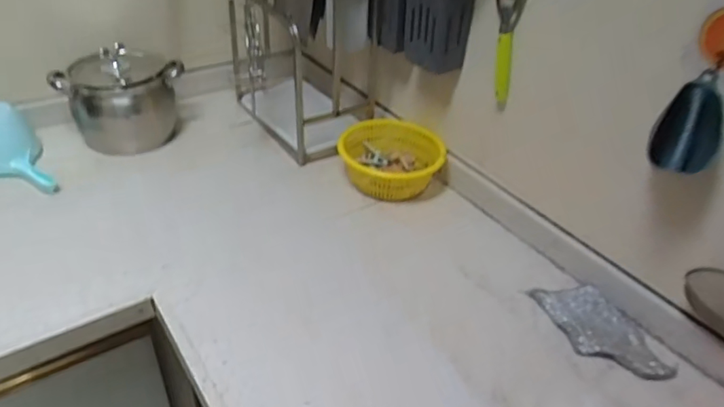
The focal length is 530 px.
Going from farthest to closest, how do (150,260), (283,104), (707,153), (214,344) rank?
(283,104)
(150,260)
(214,344)
(707,153)

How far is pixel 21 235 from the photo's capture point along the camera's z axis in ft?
2.559

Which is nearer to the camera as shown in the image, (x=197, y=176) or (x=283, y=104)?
(x=197, y=176)

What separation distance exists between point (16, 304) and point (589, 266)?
77.5 cm

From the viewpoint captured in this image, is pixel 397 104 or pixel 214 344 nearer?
pixel 214 344

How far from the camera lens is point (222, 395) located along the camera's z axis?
597 millimetres

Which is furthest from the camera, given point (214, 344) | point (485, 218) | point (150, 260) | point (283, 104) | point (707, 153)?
point (283, 104)

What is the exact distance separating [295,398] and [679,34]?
581 millimetres

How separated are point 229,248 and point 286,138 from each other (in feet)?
0.985

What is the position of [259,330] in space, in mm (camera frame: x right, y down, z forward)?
(-130, 160, 670)

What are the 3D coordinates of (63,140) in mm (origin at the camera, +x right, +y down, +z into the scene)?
(-561, -119, 985)

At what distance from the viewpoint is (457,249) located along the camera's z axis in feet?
2.809

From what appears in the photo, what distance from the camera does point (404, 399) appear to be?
606mm

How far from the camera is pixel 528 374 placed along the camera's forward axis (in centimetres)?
64.2

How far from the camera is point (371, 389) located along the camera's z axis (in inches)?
24.05

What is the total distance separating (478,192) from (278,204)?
338 mm

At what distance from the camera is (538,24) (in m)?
0.738

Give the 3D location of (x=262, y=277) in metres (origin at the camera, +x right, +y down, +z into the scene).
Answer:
(-0.139, 0.103, 0.743)

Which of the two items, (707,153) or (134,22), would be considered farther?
(134,22)

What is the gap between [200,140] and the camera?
1.041 metres

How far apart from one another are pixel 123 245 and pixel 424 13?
572mm

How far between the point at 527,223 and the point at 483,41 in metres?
0.286

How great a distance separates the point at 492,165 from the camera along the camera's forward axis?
0.878 meters
